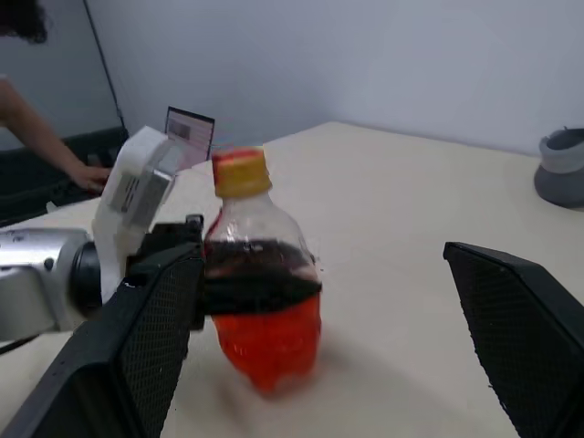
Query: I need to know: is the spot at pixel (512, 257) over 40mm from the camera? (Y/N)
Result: Y
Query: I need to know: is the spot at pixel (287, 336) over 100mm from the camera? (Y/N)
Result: Y
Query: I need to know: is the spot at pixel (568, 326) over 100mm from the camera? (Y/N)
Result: N
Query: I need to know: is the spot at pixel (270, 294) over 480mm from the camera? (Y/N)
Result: N
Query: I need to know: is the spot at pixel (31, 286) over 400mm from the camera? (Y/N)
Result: N
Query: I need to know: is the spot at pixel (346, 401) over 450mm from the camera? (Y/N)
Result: N
